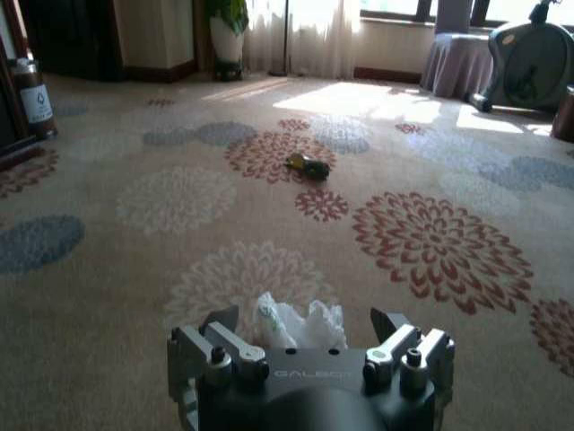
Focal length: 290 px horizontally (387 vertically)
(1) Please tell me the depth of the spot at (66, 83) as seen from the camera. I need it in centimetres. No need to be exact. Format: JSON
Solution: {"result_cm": 248}
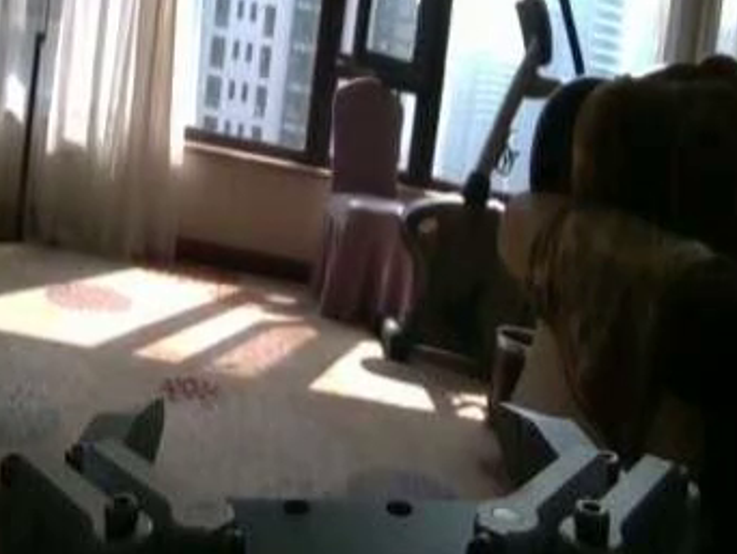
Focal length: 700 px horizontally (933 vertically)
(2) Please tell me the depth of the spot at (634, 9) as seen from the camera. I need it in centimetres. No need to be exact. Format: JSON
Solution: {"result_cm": 414}
